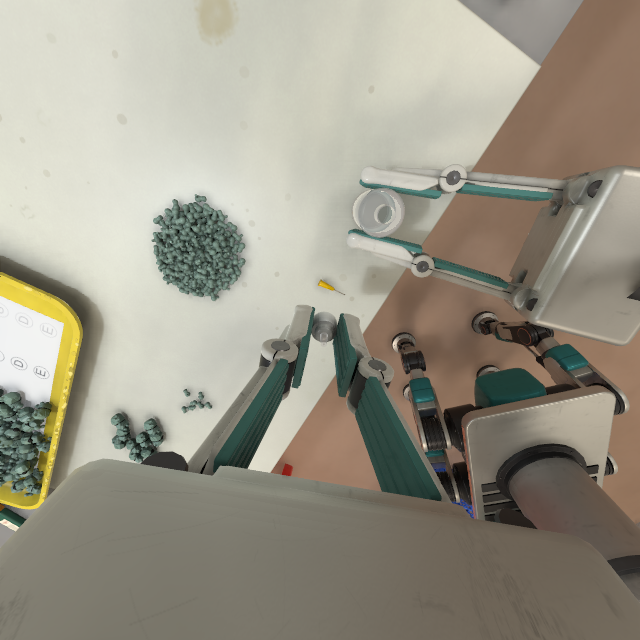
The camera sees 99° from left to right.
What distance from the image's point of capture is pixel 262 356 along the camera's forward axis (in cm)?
12.2

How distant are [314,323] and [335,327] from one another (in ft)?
0.046

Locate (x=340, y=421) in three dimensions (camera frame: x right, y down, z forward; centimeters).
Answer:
(10.0, 49.3, 132.8)

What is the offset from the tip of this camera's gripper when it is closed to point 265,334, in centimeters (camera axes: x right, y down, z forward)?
(-6.4, 0.6, 13.6)

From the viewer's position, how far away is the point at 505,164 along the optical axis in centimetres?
87.4

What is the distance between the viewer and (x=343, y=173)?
0.790 feet

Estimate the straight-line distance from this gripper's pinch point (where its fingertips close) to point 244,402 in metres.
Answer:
0.088

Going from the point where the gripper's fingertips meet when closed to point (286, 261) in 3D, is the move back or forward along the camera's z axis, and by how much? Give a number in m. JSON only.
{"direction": "forward", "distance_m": 0.101}

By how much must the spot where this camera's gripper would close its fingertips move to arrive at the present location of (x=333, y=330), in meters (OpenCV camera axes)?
(0.006, -0.004, 0.006)

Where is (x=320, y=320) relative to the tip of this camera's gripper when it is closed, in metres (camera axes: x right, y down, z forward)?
(-0.002, -0.010, 0.005)

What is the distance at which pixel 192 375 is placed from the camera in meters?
0.333

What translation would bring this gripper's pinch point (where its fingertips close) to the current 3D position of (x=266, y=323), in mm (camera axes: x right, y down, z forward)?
(-62, -7, 130)

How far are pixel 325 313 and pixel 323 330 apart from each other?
0.64 inches

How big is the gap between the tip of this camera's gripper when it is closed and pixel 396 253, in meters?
0.091

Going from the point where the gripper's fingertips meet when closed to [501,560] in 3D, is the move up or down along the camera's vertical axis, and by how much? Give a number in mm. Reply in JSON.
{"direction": "down", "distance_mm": 29}

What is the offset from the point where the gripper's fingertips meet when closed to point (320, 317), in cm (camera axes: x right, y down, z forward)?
(-0.2, -1.2, 0.8)

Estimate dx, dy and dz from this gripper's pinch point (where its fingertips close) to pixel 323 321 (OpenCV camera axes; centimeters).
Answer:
(0.0, -1.0, 0.4)

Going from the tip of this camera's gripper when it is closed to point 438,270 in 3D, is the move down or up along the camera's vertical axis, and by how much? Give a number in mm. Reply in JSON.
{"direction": "up", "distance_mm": 48}

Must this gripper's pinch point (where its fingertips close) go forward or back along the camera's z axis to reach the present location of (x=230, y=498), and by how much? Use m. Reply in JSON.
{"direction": "back", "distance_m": 0.128}
